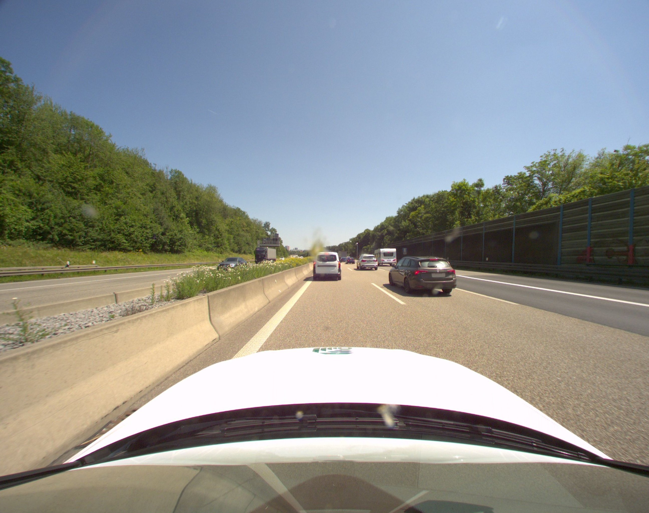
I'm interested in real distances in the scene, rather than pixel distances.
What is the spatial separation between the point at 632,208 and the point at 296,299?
1775cm

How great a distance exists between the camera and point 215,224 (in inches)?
3012

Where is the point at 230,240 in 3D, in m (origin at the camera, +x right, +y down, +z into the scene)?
(-31.84, -4.77, 78.51)

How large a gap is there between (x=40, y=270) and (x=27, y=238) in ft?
34.8

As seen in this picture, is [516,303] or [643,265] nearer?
[516,303]

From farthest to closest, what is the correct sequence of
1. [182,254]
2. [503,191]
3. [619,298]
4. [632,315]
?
[182,254] → [503,191] → [619,298] → [632,315]

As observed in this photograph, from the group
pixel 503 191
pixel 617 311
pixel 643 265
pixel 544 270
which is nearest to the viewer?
pixel 617 311

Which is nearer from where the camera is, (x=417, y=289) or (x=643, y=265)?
(x=417, y=289)

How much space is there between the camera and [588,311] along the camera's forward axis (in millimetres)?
6403

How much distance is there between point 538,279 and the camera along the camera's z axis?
586 inches

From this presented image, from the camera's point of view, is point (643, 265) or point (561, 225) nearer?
point (643, 265)

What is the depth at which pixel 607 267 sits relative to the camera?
1364 cm

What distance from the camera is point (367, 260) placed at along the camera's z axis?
81.9ft

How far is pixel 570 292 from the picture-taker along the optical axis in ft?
32.3

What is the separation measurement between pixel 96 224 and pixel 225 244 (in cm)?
4272

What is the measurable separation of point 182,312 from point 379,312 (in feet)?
14.9

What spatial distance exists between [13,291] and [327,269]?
15.5m

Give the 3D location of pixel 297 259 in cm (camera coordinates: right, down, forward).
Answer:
(-290, 39, 2237)

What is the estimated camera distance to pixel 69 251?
2576 centimetres

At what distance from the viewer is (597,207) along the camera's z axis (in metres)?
14.2

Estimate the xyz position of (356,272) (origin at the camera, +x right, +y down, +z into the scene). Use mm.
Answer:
(2588, 1594, 22702)

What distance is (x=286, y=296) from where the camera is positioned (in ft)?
30.0

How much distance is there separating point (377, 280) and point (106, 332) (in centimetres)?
1384
